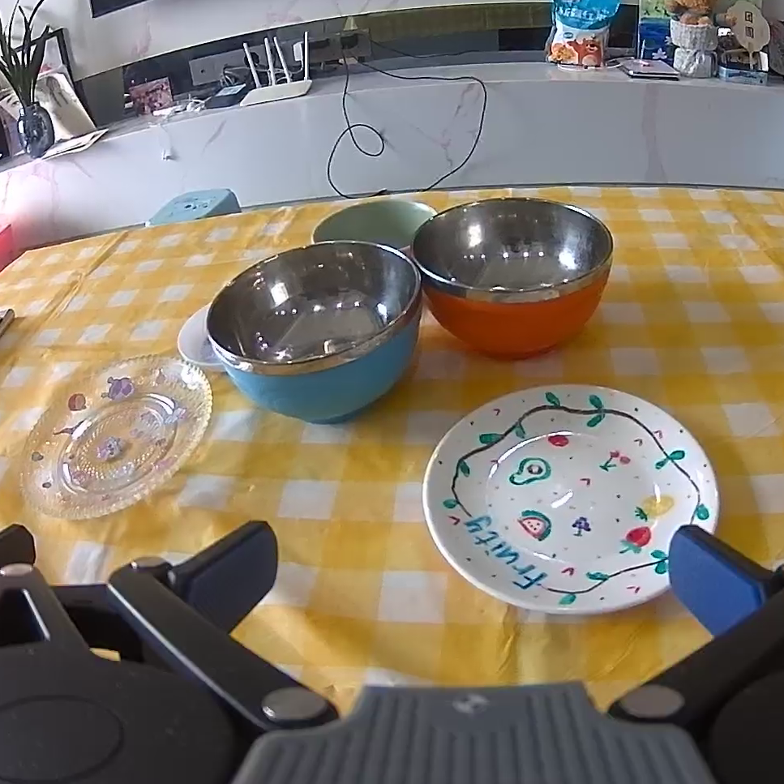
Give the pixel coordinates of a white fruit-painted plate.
x=570, y=499
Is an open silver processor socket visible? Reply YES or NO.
NO
